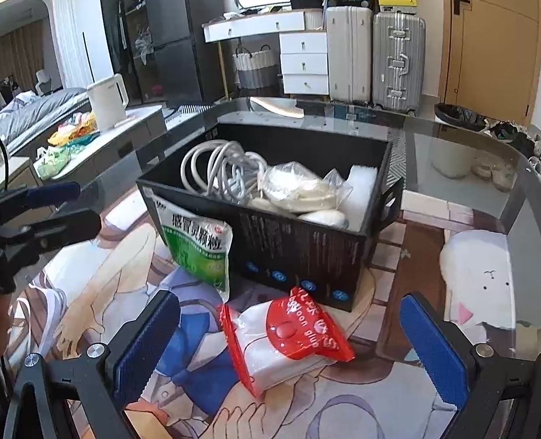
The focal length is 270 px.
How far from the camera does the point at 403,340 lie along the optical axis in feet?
0.477

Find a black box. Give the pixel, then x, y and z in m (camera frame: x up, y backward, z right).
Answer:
(299, 249), at (-0.017, -0.149, 0.016)

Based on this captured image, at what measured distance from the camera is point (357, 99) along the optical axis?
5.479 ft

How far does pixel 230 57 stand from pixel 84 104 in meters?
1.300

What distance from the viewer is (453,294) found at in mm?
162

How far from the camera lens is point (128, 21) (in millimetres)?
1876

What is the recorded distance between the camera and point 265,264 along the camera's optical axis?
0.175 metres

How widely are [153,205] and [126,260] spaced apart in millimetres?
77

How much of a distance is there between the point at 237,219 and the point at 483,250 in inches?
8.46

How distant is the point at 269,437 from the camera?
11.2 centimetres

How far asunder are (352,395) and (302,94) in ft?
6.640

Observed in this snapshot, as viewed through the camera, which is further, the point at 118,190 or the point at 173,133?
the point at 173,133

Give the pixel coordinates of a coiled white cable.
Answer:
(220, 166)

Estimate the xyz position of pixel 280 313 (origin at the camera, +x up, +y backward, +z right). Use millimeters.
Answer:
(-56, -151, 5)

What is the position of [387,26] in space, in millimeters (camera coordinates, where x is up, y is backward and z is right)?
(1204, -1224, 699)

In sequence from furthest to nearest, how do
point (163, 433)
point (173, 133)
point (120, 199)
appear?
1. point (173, 133)
2. point (120, 199)
3. point (163, 433)

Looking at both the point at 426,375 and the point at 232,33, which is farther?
the point at 232,33

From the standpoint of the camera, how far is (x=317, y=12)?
4.574ft

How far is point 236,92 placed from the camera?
86.59 inches
